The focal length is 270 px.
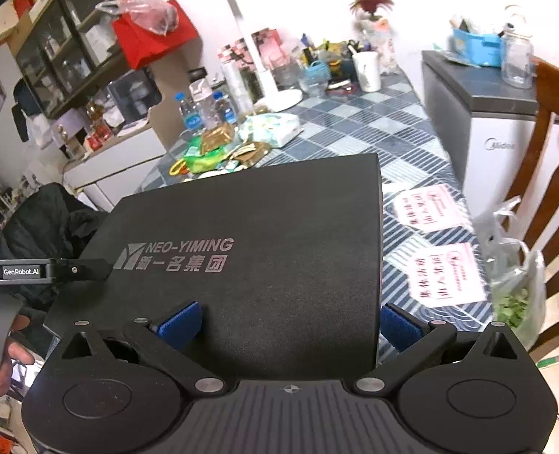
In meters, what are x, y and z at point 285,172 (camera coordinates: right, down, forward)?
(0.004, -0.041, 0.203)

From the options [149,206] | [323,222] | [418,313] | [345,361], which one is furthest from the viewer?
[418,313]

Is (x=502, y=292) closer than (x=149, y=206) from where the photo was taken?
No

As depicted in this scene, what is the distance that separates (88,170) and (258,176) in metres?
1.500

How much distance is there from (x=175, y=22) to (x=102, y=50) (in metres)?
0.451

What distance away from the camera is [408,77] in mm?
958

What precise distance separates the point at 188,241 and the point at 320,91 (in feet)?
2.720

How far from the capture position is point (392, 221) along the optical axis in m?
0.402

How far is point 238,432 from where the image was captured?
0.039 m

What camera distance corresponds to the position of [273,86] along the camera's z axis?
0.876 metres

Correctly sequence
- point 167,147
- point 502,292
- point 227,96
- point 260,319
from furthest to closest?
point 167,147 → point 227,96 → point 502,292 → point 260,319

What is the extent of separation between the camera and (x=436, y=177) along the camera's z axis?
0.435 meters

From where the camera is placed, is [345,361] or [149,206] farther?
[149,206]

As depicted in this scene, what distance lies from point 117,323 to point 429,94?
1.198 metres

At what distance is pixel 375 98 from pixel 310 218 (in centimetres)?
73.0

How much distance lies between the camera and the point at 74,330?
6.9 cm

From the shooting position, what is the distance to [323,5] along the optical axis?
2.689ft

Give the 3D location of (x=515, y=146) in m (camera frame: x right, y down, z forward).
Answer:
(0.648, -0.236, 0.522)

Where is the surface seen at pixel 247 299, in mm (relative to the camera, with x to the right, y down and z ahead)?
(-17, 37, 139)

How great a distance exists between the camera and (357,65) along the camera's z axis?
2.329 ft

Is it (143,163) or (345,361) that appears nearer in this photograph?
(345,361)

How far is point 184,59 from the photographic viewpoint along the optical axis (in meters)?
1.097

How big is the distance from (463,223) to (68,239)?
991 millimetres
